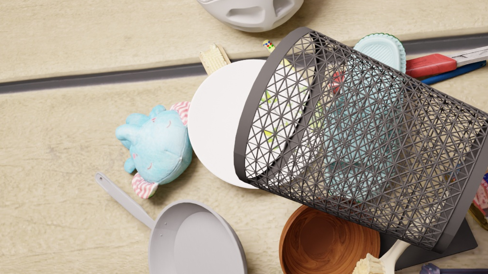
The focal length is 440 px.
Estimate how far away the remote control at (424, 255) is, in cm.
63.2
